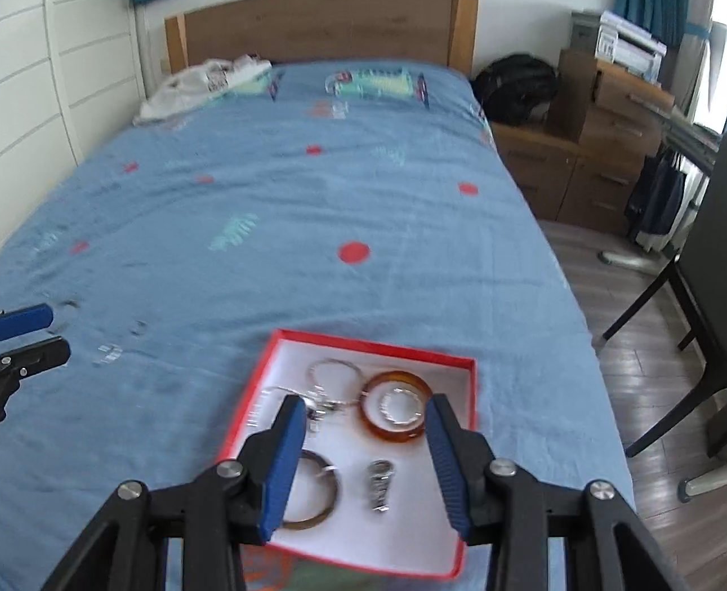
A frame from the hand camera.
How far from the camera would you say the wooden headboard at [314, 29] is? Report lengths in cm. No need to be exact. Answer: 124 centimetres
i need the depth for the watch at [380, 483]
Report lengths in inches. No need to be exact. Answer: 10 inches
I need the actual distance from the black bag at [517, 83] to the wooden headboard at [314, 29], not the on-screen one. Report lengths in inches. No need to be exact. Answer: 37 inches
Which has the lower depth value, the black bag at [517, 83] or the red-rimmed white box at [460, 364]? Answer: the red-rimmed white box
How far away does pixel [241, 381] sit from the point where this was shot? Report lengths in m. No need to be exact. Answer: 0.34 metres
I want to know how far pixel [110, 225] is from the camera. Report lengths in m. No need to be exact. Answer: 0.55 metres
